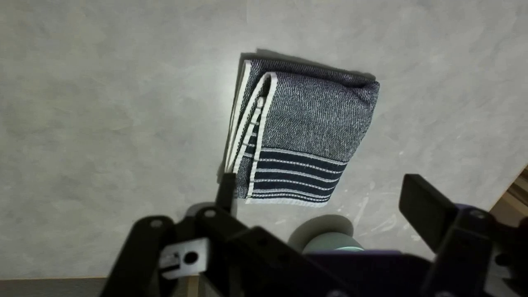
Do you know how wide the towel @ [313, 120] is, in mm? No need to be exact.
around 213 mm
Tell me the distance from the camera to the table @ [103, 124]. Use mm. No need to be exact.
around 444 mm
